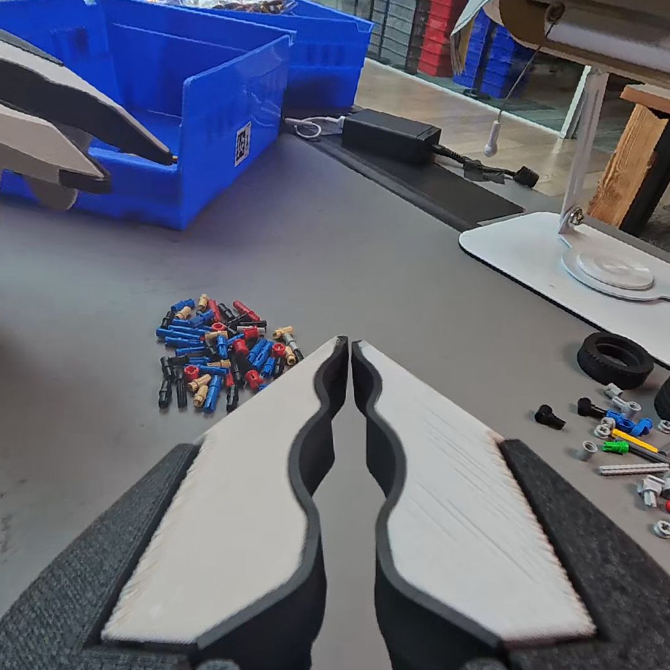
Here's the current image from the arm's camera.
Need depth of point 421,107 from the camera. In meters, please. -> 4.061
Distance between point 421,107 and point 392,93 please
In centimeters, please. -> 41.4
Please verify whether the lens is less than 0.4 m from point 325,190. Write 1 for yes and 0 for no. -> 0
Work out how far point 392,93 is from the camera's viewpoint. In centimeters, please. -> 434.8
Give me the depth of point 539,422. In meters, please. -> 0.271
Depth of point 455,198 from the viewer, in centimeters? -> 53.8
